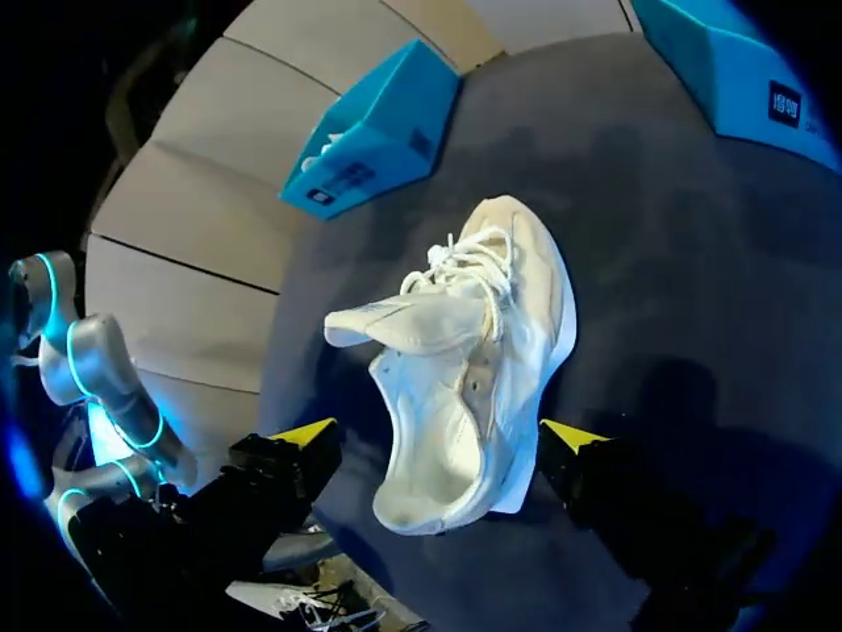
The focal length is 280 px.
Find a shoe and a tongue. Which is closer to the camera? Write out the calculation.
Shoe: at (478, 329), depth ≈ 15.0 cm
Tongue: at (413, 323), depth ≈ 12.2 cm
Depths: 12.2 < 15.0
Closer: tongue
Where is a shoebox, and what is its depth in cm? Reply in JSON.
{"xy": [375, 141], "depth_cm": 32.2}
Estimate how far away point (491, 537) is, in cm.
20.9
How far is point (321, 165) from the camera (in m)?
0.39
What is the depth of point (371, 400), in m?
0.36
